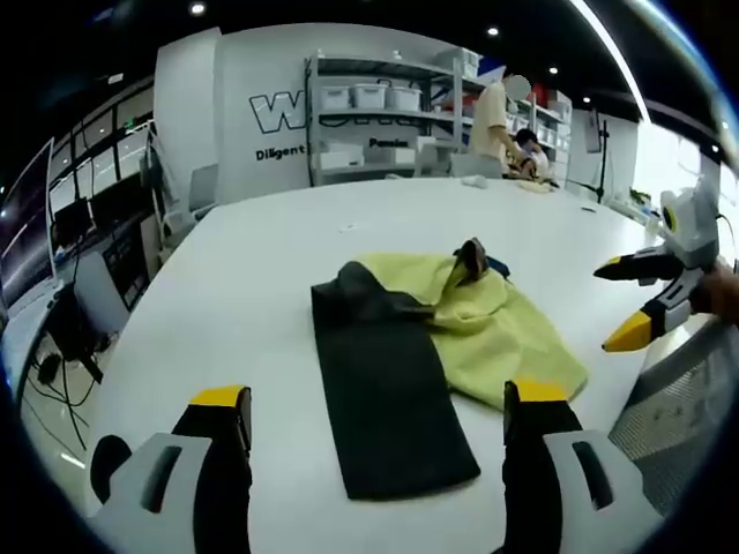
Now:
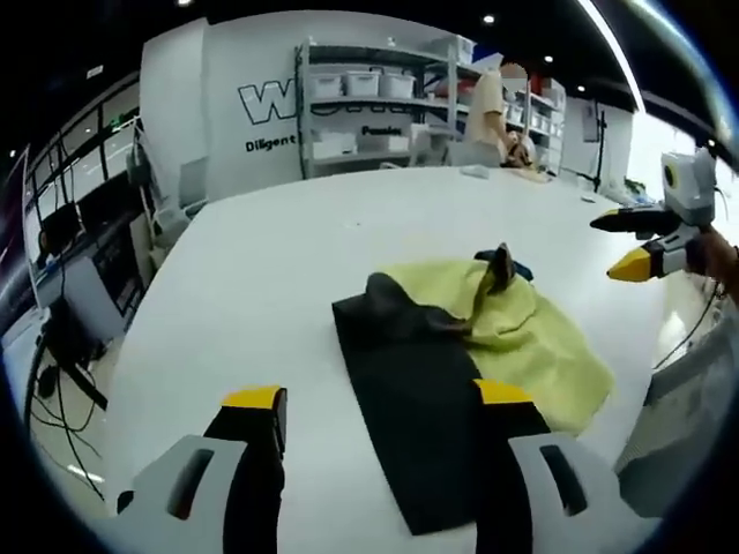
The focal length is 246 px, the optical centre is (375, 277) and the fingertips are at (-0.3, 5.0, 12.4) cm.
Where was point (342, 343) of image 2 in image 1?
[315, 322]
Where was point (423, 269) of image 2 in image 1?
[397, 261]
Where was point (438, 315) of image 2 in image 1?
[403, 299]
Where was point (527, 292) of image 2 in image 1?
[499, 285]
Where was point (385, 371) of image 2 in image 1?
[350, 347]
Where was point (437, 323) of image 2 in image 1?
[399, 305]
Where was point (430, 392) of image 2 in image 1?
[386, 366]
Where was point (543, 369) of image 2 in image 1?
[504, 354]
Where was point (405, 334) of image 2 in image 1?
[371, 315]
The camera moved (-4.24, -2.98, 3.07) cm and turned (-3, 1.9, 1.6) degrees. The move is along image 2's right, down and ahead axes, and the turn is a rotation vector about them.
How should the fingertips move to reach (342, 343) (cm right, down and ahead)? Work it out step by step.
Match in image 1: (315, 322)
Lens distortion: small
Corrected for the turn = (315, 322) rotated by (3, -1.9, -1.6) degrees = (308, 311)
Shift in x = 308 - 342 = -34 px
Pixels from centre = 308 - 375 = -67 px
Depth = (focal length * move right - pixels from centre * move ahead) / shift = (246 * (-4.24) - (-67) * 3.07) / (-34) = (-1043.04 - (-205.69)) / (-34) = -837.35 / (-34) = 24.6 cm
Right of the camera: about -3.4 cm
Down from the camera: about 6.8 cm
Offset = (right, down, depth) - fingertips = (-3.4, 6.8, 24.6) - (-0.3, 5.0, 12.4) = (-3.1, 1.8, 12.2) cm
Would the fingertips close on that exact spot? no
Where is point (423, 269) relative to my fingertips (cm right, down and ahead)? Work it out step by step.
Match in image 1: (397, 261)
Lens distortion: small
Corrected for the turn = (397, 261) rotated by (3, -1.9, -1.6) degrees = (388, 248)
Shift in x = 388 - 423 = -35 px
Pixels from centre = 388 - 375 = 13 px
Depth = (focal length * move right - pixels from centre * move ahead) / shift = (246 * (-4.24) - 13 * 3.07) / (-35) = (-1043.04 - 39.91) / (-35) = -1082.95 / (-35) = 30.9 cm
Right of the camera = (x - centre x) * depth / focal length = (423 - 375) * 30.9 / 246 = 6.0 cm
Down from the camera = (y - centre y) * depth / focal length = (269 - 277) * 30.9 / 246 = -1.0 cm
Offset = (right, down, depth) - fingertips = (6.0, -1.0, 30.9) - (-0.3, 5.0, 12.4) = (6.3, -6.0, 18.5) cm
Would the fingertips close on that exact spot? no
